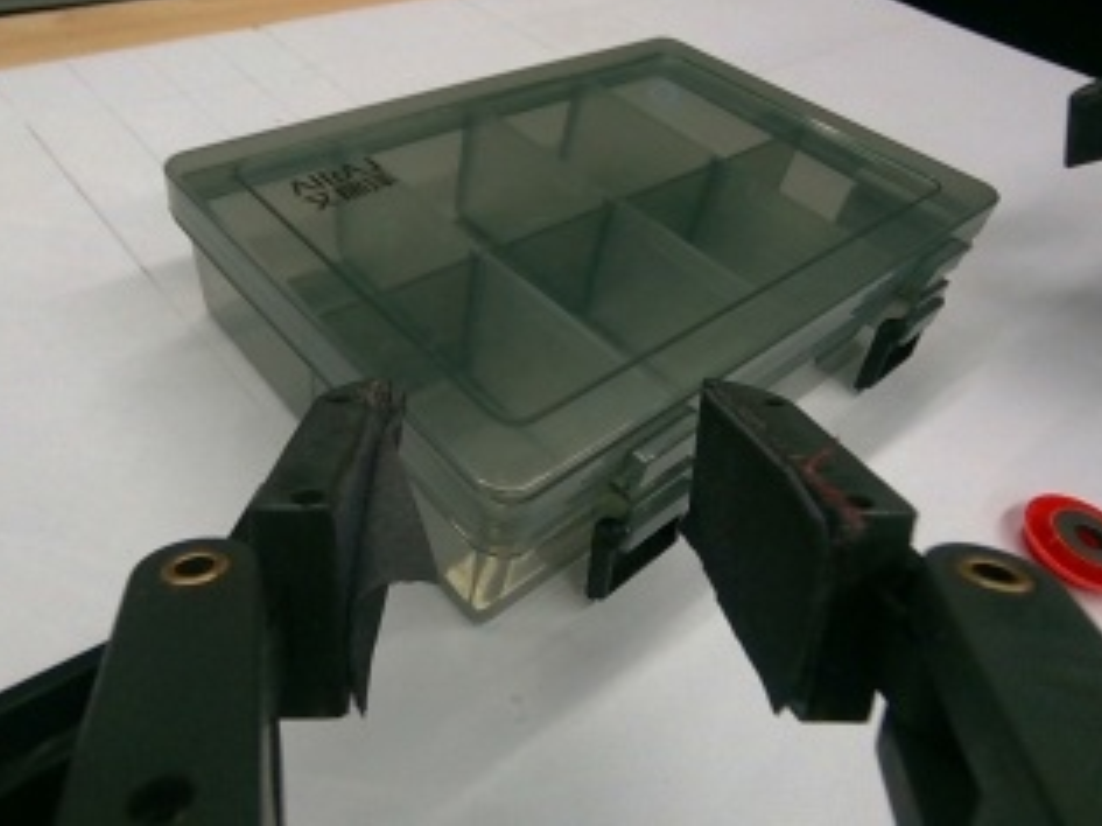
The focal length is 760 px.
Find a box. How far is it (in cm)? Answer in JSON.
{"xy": [571, 229], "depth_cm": 20.7}
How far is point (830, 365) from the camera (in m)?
0.22
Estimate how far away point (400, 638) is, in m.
0.16
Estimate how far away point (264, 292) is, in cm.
16.8
